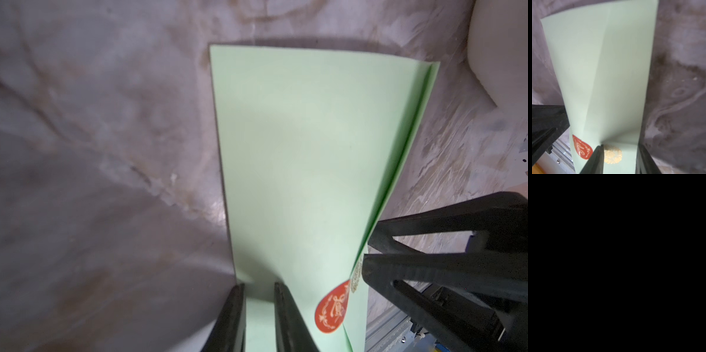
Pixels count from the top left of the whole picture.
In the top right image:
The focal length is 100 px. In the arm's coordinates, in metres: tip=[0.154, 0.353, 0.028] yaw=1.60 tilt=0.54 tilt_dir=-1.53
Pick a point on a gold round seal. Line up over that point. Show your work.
Gold round seal: at (612, 154)
Spot straight below the gripper: (621, 149)
Error right in the image ~ -0.008 m
Error up in the image ~ -0.008 m
Image right, in the arm's axes = (cos(yaw), sin(yaw)) = (cos(1.60), sin(1.60)) = (-0.029, 1.000)
Image up, in the arm's axes = (-sin(yaw), cos(yaw)) = (-1.000, -0.029)
Move = error right * image right + error up * image up = -0.008 * (-0.029, 1.000) + (-0.008) * (-1.000, -0.029) = (0.008, -0.008) m
Goal = tip + move = (0.154, 0.353) + (0.008, -0.008) = (0.162, 0.345) m
Length of the move = sqrt(0.008**2 + (-0.008)**2) = 0.011 m
Lined up before moving (within 0.02 m)? 0.011 < 0.02, so yes
